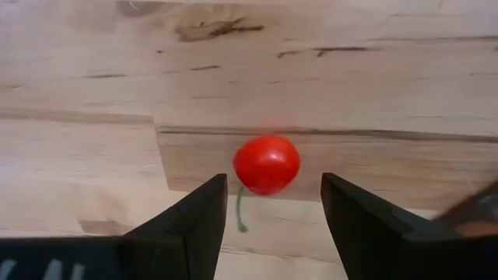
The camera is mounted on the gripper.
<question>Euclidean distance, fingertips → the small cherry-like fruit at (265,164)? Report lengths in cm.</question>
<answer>roughly 1.3 cm</answer>
